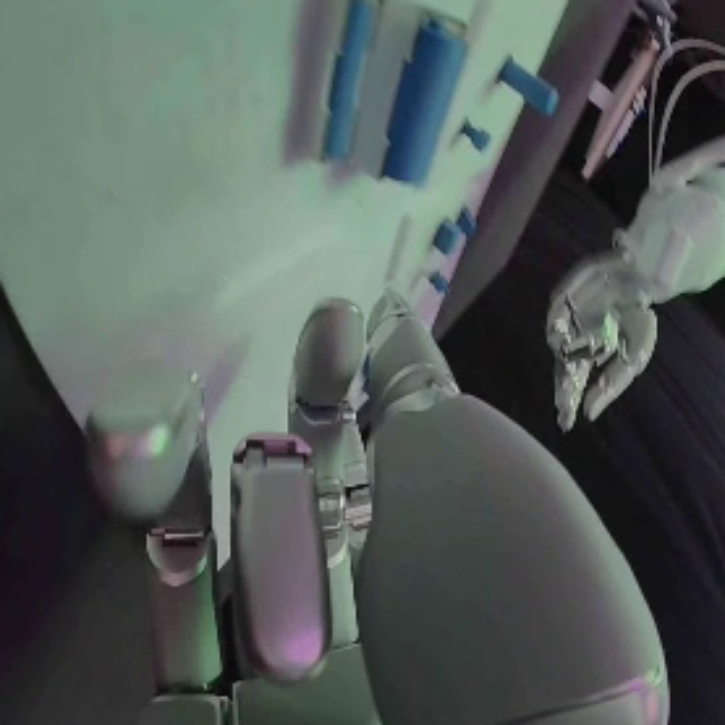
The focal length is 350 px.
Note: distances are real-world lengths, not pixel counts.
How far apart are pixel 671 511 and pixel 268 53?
171.8 cm

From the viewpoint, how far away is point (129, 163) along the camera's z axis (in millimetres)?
85

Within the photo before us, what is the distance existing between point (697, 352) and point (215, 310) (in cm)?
254.4

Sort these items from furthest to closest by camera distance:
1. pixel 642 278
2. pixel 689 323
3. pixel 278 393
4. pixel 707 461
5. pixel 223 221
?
pixel 689 323
pixel 707 461
pixel 642 278
pixel 278 393
pixel 223 221

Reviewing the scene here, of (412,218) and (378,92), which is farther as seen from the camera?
(412,218)

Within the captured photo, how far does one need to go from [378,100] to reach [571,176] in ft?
7.71

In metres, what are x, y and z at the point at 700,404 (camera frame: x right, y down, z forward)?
(1.832, 0.110, 1.354)

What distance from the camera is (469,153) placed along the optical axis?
0.858ft

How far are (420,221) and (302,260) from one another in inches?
4.84

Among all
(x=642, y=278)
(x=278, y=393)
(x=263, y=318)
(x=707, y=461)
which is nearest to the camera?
(x=263, y=318)

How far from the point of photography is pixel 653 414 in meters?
1.25

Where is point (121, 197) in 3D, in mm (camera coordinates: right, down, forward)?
(-70, -40, 88)

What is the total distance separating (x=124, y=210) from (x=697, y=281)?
437 millimetres

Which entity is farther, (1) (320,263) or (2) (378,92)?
(1) (320,263)

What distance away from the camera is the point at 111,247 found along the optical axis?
3.63 inches

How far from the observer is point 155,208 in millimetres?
99

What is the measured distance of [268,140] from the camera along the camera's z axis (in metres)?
0.12

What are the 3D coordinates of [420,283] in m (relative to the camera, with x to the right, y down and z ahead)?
(0.057, -0.064, 0.352)

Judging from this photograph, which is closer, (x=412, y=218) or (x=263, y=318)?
(x=263, y=318)

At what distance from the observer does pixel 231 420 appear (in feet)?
0.65

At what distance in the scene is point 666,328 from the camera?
1545 millimetres

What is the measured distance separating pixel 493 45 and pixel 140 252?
221 millimetres

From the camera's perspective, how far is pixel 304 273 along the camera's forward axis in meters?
0.19
